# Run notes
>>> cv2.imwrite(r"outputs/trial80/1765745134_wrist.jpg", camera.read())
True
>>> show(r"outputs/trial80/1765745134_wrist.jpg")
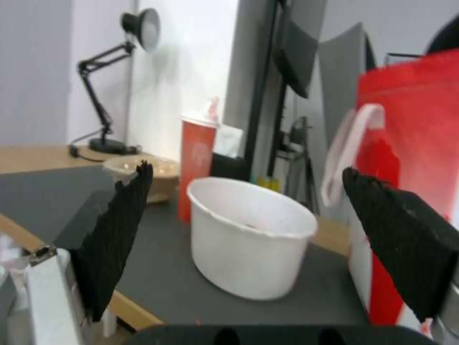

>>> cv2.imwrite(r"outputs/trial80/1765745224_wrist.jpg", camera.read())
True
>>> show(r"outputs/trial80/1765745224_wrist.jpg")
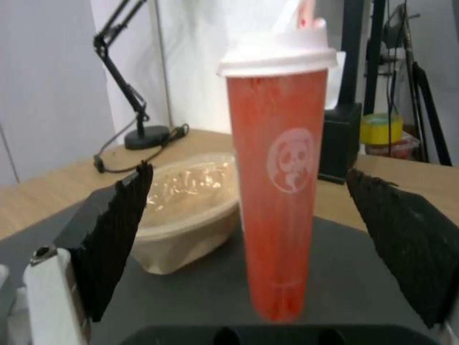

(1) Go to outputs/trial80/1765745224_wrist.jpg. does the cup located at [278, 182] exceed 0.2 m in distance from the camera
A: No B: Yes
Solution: A: No
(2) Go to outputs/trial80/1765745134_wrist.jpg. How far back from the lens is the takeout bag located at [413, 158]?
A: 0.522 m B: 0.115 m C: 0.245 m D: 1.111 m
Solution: C: 0.245 m
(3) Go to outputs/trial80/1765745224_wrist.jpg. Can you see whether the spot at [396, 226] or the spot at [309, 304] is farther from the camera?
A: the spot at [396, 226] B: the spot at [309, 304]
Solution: B: the spot at [309, 304]
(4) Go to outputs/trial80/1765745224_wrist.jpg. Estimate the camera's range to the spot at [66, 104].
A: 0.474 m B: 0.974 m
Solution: B: 0.974 m
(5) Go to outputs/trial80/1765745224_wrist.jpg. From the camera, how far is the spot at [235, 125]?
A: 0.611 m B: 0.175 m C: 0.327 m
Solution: B: 0.175 m
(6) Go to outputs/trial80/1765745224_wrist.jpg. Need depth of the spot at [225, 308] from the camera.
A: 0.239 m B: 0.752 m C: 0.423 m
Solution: A: 0.239 m
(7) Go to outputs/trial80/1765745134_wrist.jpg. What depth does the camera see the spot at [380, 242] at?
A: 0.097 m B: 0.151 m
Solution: A: 0.097 m
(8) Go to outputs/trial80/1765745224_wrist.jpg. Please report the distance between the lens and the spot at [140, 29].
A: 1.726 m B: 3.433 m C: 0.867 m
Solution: C: 0.867 m
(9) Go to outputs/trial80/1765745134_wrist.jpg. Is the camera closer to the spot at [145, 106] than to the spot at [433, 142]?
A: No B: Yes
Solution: A: No
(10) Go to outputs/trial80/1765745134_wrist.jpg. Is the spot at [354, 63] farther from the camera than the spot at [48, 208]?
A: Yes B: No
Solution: A: Yes
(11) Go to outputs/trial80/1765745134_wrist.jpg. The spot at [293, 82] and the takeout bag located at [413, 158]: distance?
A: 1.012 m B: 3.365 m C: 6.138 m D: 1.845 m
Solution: A: 1.012 m
